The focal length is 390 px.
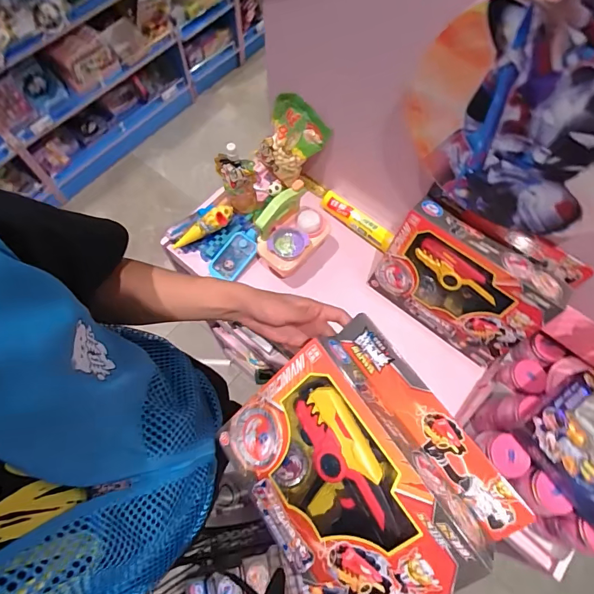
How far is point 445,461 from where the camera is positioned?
16.61 inches

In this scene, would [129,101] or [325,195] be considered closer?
[325,195]

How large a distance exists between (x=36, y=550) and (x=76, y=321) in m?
0.159

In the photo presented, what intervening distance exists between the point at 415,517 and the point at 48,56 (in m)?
2.028

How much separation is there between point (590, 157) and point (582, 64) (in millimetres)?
101

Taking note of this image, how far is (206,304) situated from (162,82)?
1983 millimetres

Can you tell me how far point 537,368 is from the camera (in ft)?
2.167

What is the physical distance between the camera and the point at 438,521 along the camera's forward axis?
14.52 inches

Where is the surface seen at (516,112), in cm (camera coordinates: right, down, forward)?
(24.4, -20.6, 43.6)

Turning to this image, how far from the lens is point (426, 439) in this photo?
0.434m

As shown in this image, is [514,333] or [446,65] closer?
[446,65]

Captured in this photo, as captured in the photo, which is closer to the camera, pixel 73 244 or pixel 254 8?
pixel 73 244

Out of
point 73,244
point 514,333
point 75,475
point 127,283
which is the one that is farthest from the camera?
point 514,333

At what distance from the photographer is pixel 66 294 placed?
31.0 centimetres

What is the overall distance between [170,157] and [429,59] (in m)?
1.874

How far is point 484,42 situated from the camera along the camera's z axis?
40.6 centimetres

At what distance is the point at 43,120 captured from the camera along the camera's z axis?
1585 mm

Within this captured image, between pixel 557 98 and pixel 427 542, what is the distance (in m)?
0.457

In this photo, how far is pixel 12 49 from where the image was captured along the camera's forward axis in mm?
1392

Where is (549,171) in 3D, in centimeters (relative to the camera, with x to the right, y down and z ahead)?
(29.6, -14.7, 45.9)

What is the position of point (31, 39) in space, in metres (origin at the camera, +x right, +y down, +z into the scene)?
(-0.968, -0.936, 1.425)

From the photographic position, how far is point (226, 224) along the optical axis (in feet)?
2.652

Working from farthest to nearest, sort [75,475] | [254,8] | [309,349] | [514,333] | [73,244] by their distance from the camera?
[254,8]
[514,333]
[309,349]
[73,244]
[75,475]
